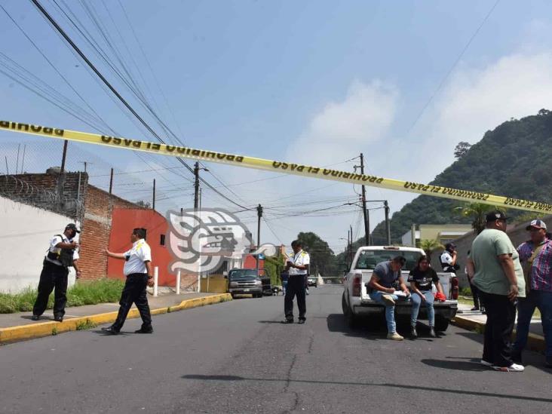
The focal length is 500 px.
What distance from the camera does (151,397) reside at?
423cm

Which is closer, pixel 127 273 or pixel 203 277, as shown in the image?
pixel 127 273

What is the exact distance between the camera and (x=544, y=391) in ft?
15.3

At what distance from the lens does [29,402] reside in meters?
4.06

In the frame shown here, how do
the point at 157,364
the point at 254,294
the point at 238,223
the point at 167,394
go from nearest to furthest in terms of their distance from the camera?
the point at 167,394, the point at 157,364, the point at 254,294, the point at 238,223

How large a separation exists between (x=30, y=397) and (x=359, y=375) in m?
3.11

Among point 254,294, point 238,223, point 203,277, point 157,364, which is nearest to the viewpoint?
point 157,364

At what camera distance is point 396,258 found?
8125 mm

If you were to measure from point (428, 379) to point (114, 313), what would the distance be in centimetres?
734

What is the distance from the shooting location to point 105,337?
25.0 feet

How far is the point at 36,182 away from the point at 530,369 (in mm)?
17634

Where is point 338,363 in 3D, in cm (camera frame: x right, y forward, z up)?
(73, 576, -182)

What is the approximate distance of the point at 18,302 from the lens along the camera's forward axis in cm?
995

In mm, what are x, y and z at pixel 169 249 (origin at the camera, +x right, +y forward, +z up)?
(-5856, 27172, -2317)

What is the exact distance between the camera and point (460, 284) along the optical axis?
2584cm

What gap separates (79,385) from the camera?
4594 millimetres

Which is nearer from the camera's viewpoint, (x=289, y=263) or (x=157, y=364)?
(x=157, y=364)

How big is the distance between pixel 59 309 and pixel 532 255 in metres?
7.23

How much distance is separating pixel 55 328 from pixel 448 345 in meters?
6.23

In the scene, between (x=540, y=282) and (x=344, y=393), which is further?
(x=540, y=282)

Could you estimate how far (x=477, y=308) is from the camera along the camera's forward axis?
39.4 ft

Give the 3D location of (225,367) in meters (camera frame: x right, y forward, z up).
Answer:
(-0.55, 5.42, -1.76)

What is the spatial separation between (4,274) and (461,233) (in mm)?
56219
